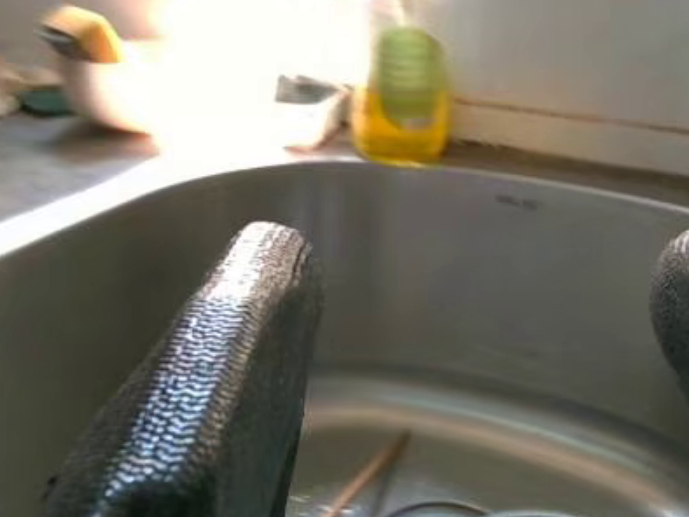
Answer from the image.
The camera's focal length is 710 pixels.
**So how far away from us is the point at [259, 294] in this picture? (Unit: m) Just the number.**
0.080

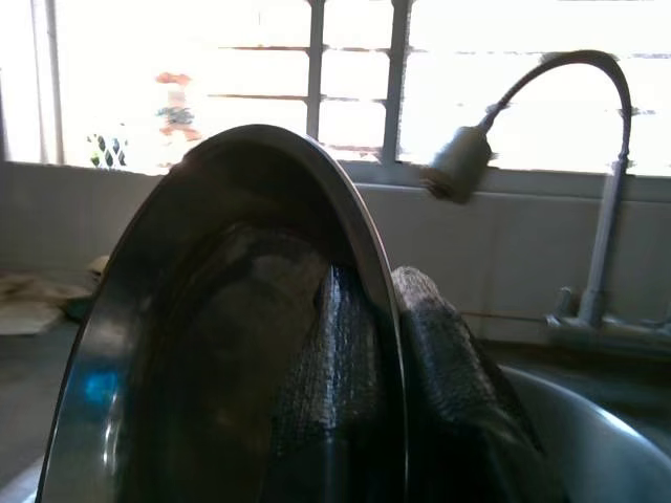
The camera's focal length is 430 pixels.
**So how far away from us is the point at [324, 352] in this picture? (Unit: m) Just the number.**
0.067

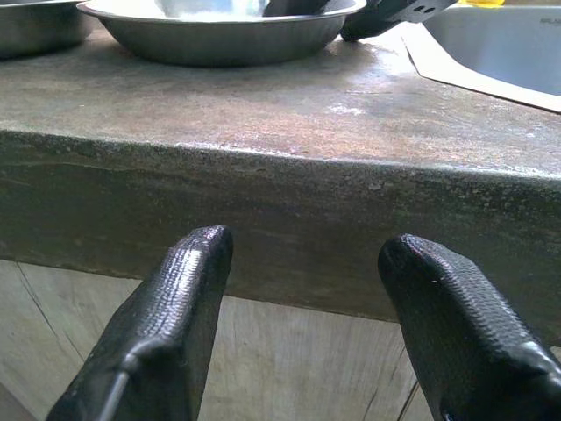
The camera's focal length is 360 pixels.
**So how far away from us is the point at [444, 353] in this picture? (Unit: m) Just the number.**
0.069

